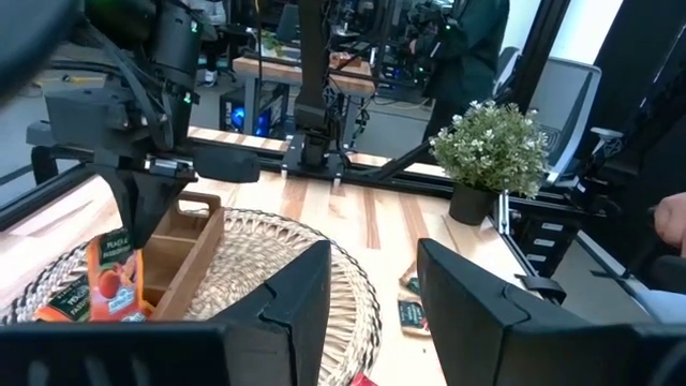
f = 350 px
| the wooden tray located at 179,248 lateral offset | 20.0cm to the left |
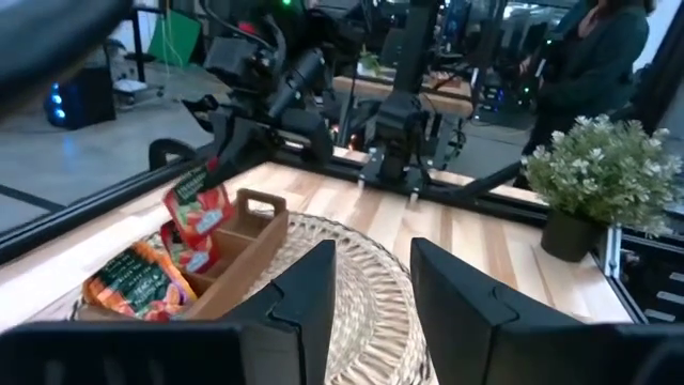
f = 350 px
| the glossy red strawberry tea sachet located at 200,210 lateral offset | 15.8cm to the left |
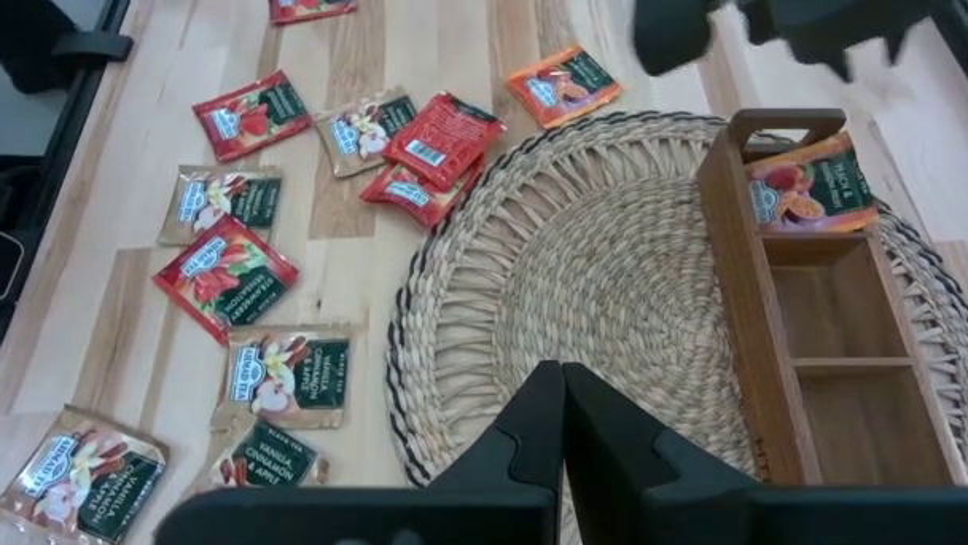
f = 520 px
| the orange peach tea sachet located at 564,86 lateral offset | 3.1cm to the right |
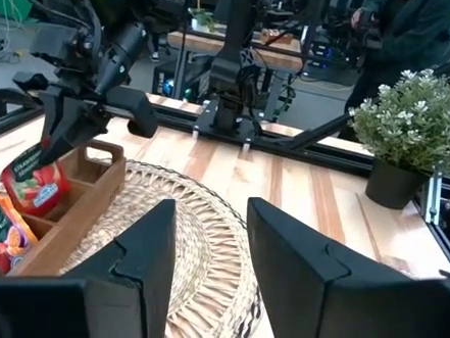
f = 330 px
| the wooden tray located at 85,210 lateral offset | 12.2cm to the left |
